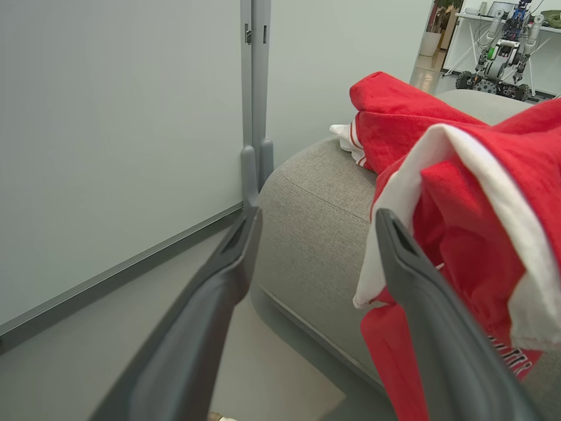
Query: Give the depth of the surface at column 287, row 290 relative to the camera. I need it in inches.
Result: 18.2
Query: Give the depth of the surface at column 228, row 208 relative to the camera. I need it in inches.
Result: 30.3
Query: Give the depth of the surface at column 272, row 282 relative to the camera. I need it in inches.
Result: 19.1
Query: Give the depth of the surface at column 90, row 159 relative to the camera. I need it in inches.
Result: 18.8
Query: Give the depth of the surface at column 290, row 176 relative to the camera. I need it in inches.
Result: 17.1
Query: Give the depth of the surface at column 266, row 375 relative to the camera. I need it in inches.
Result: 20.0
